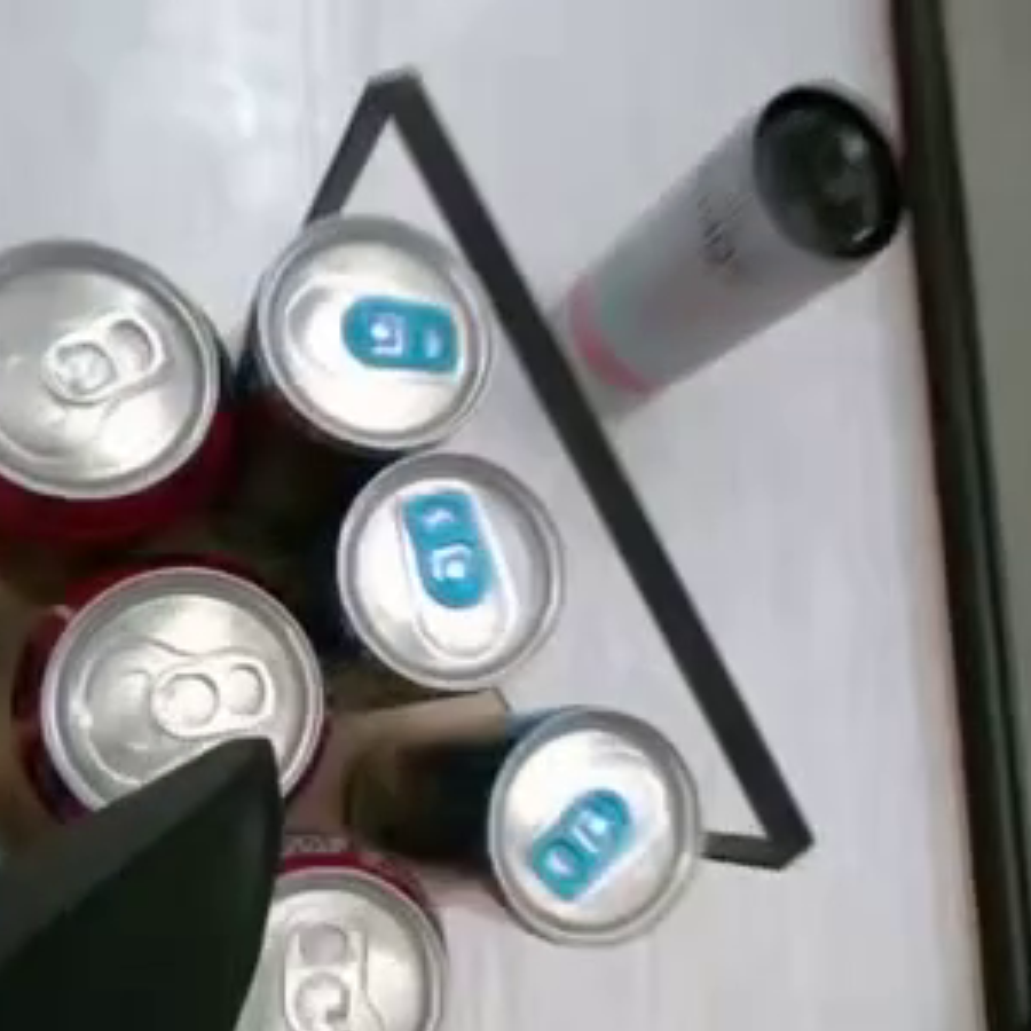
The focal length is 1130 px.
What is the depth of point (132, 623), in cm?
22.3
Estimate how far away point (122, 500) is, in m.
0.224
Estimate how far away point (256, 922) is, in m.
0.100
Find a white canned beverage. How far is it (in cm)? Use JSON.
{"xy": [778, 218], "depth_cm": 31.7}
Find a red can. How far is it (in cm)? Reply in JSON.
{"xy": [67, 348], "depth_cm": 22.5}
